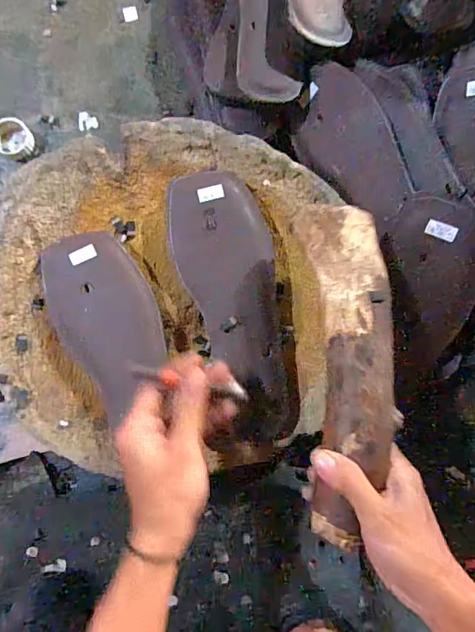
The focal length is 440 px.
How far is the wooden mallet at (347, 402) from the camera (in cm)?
34.7
